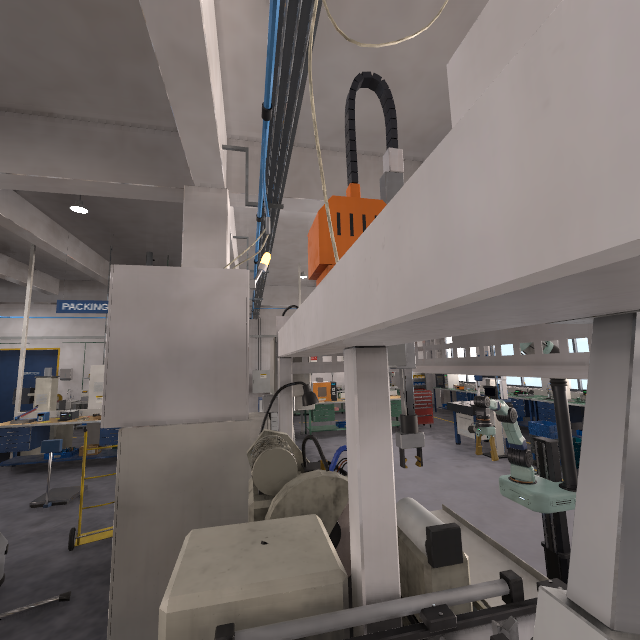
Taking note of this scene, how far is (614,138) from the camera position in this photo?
15.7 cm

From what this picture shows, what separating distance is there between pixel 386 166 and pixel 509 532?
12.494ft

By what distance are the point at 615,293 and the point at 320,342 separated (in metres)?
0.601

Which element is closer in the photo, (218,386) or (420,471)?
(218,386)

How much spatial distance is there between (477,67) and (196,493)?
199.3 cm

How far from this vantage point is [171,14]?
188.1 centimetres

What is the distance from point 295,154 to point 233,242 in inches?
85.14

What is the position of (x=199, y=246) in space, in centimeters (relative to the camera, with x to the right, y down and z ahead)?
(-133.4, -81.3, 358.0)

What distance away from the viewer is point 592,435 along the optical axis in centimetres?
35.2

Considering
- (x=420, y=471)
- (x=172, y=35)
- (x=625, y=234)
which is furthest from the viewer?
(x=420, y=471)

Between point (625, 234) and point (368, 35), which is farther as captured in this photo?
point (368, 35)

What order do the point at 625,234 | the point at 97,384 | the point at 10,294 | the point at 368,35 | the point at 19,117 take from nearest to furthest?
the point at 625,234, the point at 368,35, the point at 19,117, the point at 97,384, the point at 10,294

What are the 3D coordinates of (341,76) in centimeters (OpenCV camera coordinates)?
(20.8, -235.9, 313.4)

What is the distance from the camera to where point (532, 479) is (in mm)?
1494

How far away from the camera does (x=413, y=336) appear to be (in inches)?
23.65

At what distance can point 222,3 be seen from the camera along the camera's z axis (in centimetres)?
247.8

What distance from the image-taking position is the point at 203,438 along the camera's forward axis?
1.758 metres

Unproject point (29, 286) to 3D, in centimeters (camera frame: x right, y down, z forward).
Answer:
(-588.7, -67.9, 655.6)

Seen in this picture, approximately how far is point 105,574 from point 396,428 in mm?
7032

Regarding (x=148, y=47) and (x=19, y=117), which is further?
(x=19, y=117)

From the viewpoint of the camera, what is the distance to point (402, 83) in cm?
323.1

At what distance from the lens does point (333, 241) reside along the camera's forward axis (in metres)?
0.899

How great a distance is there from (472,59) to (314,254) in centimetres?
72.6
